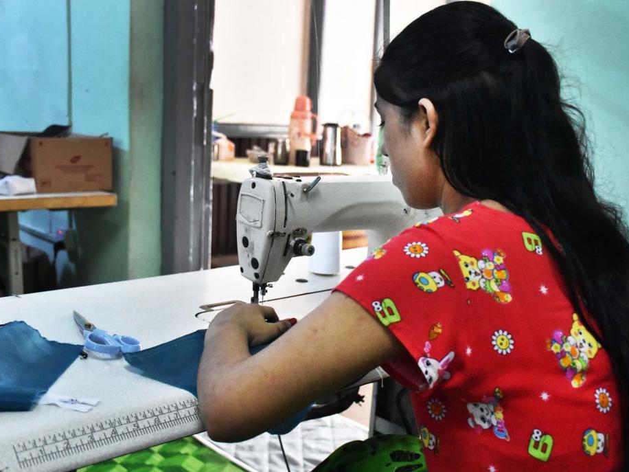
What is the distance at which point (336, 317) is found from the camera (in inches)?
30.7

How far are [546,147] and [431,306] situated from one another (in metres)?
0.31

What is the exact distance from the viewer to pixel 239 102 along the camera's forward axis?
4.56 metres

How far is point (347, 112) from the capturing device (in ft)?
15.7

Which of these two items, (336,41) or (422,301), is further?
(336,41)

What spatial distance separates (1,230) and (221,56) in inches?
84.9

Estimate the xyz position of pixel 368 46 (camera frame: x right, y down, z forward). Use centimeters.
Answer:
(36, -126, 449)

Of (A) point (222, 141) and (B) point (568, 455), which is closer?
(B) point (568, 455)

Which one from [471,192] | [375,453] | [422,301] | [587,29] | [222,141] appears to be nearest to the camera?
[422,301]

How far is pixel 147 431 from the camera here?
0.96 m

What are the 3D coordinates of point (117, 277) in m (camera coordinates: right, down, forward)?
(-0.82, 0.17, 2.82)

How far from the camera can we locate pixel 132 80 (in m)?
2.56

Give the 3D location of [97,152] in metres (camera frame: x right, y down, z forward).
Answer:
(-0.85, -0.33, 2.64)

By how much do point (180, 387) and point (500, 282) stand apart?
20.2 inches

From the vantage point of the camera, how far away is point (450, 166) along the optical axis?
0.96 m

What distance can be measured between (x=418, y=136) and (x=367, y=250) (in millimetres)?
949

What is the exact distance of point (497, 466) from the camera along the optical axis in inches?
33.0

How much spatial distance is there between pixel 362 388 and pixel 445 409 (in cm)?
212

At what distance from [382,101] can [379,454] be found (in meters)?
0.66

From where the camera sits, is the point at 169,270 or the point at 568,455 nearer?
the point at 568,455

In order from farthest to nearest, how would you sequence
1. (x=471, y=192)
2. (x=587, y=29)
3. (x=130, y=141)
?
1. (x=130, y=141)
2. (x=587, y=29)
3. (x=471, y=192)

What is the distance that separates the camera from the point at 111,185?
2.72 meters

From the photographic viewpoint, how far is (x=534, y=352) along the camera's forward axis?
816 mm
